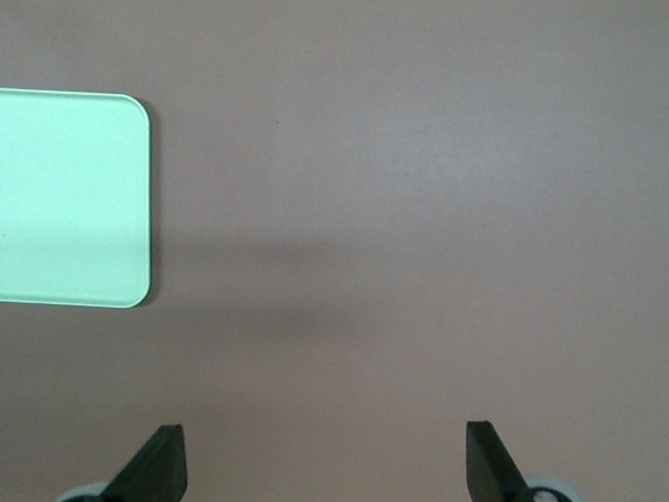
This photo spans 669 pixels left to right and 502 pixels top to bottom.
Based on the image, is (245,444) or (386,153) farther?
(245,444)

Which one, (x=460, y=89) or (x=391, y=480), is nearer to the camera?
(x=460, y=89)

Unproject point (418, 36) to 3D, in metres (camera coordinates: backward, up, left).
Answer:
(-0.567, 0.256, -0.101)

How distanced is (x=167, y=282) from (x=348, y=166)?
27.5 centimetres

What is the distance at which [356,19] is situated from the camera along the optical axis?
0.569 metres

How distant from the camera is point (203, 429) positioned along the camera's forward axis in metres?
0.648

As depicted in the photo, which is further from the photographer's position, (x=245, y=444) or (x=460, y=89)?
(x=245, y=444)

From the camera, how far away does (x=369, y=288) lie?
2.001 feet

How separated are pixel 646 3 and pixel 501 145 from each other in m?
0.233

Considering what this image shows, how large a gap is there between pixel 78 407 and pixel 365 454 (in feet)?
1.285

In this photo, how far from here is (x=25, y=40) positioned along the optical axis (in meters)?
0.597

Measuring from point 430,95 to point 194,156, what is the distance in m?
0.299

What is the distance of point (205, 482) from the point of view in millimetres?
658

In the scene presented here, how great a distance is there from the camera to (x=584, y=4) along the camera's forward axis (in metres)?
0.549

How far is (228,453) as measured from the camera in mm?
650

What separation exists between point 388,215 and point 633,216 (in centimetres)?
30.6

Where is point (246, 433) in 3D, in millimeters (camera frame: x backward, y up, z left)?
(-645, -245, 118)

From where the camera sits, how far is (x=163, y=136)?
0.601m

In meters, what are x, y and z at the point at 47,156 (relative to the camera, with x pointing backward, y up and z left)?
(-0.610, 0.118, 0.357)

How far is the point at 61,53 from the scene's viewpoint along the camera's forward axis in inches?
23.49

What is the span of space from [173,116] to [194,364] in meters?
0.317
